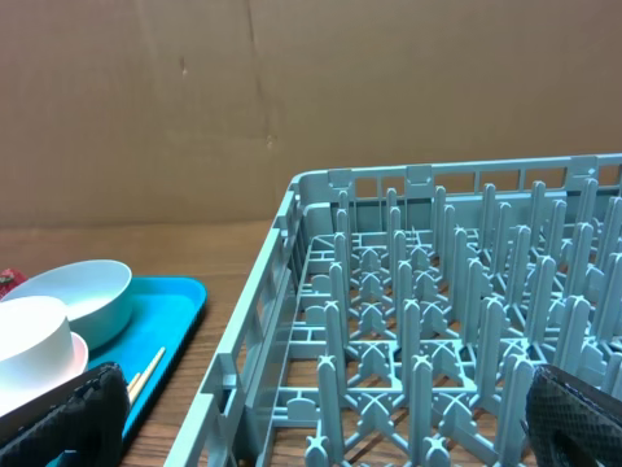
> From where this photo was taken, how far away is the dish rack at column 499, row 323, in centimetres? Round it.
About 26 cm.
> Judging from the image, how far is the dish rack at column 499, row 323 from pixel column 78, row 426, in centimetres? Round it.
Looks like 25 cm.
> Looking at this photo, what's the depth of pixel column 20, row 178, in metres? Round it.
It's 0.68 m away.
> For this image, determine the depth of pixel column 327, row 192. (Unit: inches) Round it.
That's 20 in.
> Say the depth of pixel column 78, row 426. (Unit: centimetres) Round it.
Close to 8 cm.
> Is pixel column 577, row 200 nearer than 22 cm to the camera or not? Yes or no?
no
